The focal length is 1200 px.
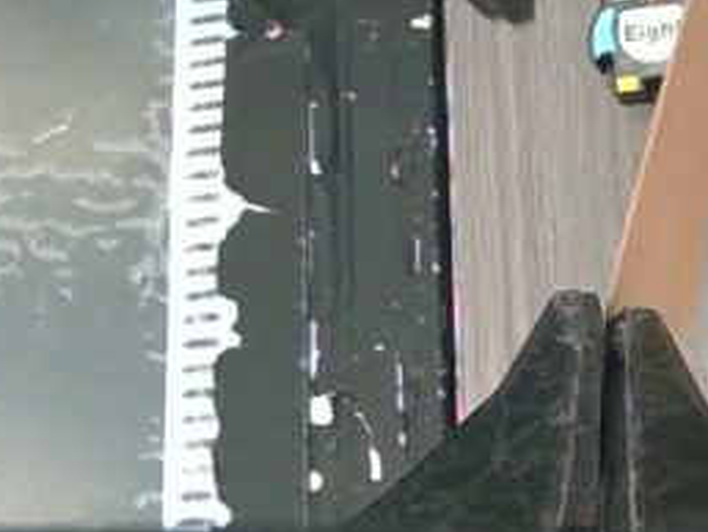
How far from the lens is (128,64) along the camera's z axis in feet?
1.98

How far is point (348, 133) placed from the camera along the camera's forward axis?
0.55 m

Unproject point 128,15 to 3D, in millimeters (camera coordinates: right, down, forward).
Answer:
(-105, -122, 608)

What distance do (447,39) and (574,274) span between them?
0.411 ft

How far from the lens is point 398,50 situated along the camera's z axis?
550 mm

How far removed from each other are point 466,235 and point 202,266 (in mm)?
123

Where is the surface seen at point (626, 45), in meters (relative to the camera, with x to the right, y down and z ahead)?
(0.115, -0.093, 0.490)

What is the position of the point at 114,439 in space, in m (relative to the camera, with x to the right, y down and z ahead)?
(-0.101, 0.075, 0.567)

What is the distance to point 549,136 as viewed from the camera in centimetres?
51.6

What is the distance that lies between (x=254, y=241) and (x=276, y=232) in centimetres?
1.1

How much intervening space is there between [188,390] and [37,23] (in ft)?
0.67

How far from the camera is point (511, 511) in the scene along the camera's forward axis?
3.33 inches

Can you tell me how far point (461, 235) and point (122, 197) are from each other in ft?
0.54

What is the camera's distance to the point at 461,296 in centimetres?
51.9

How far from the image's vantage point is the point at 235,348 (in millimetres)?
553

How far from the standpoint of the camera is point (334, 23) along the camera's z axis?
0.56 meters

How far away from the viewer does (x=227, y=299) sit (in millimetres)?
559

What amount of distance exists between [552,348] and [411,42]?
439mm
